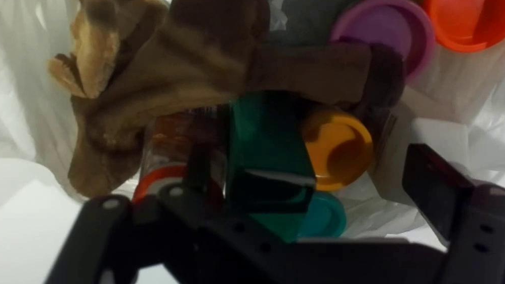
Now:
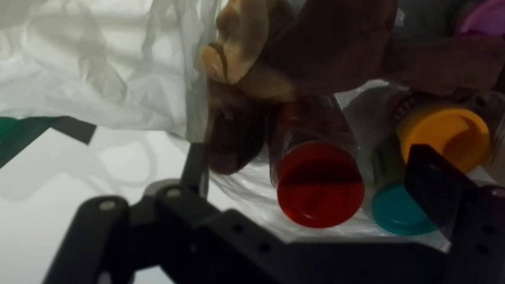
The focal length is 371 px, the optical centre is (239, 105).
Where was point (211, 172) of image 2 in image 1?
[81, 194]
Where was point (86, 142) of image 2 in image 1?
out of view
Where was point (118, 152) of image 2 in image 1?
out of view
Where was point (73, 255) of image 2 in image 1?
on the gripper
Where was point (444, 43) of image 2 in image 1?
[310, 53]
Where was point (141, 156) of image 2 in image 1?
[26, 173]
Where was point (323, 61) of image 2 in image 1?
[187, 72]
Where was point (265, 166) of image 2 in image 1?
hidden
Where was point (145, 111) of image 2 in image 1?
out of view
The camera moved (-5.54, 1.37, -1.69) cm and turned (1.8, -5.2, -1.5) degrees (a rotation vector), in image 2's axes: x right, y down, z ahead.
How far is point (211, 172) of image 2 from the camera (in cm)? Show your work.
In image 1: (81, 194)
Lens distortion: small
With the camera's turn undone = (81, 194) rotated by (-1.8, 5.2, 1.5) degrees = (116, 200)
Parallax in x = 116 − 211 = -95 px
Pixels from centre = 116 − 239 = -123 px
Depth = (focal length × move right − pixels from centre × move ahead) / parallax = (371 × (-5.54) − (-123) × (-1.69)) / (-95) = (-2055.34 − 207.87) / (-95) = -2263.21 / (-95) = 23.8 cm
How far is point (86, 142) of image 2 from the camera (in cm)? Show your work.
In image 1: out of view, so can't triangulate
Depth by eye ≈ 30.9 cm
